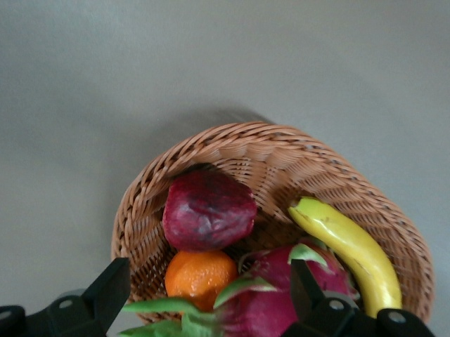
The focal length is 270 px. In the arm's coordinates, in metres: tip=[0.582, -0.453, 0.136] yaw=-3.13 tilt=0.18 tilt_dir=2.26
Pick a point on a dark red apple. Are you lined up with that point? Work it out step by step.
Dark red apple: pixel (209, 210)
Going straight down, the gripper lands at: (206, 234)
Offset right in the image ≈ 0.003 m
Offset up in the image ≈ 0.019 m
Image right, in the arm's axes = (cos(yaw), sin(yaw)) = (cos(-3.13), sin(-3.13)) = (-1.000, -0.012)
Image up, in the arm's axes = (-sin(yaw), cos(yaw)) = (0.012, -1.000)
Move = offset right × image right + offset up × image up = 0.003 × (-1.000, -0.012) + 0.019 × (0.012, -1.000) = (-0.003, -0.019) m
New position = tip + move = (0.582, -0.453) + (-0.003, -0.019) = (0.579, -0.472) m
Length of the move = √((-0.003)² + (-0.019)²) = 0.019 m
Lined up (within 0.02 m)? 0.019 < 0.02, so yes
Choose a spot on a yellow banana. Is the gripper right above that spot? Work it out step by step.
Yellow banana: pixel (322, 221)
Going straight down, the gripper lands at: (206, 234)
Offset right in the image ≈ 0.113 m
Offset up in the image ≈ -0.012 m (measured in the arm's xy plane; from this camera angle, the point appears above the landing spot)
Image right, in the arm's axes = (cos(yaw), sin(yaw)) = (cos(-3.13), sin(-3.13)) = (-1.000, -0.012)
Image up, in the arm's axes = (-sin(yaw), cos(yaw)) = (0.012, -1.000)
Move = offset right × image right + offset up × image up = 0.113 × (-1.000, -0.012) + (-0.012) × (0.012, -1.000) = (-0.113, 0.011) m
New position = tip + move = (0.582, -0.453) + (-0.113, 0.011) = (0.469, -0.442) m
Length of the move = √((-0.113)² + 0.011²) = 0.114 m
Lined up (within 0.02 m)? 0.114 ≥ 0.02, so no
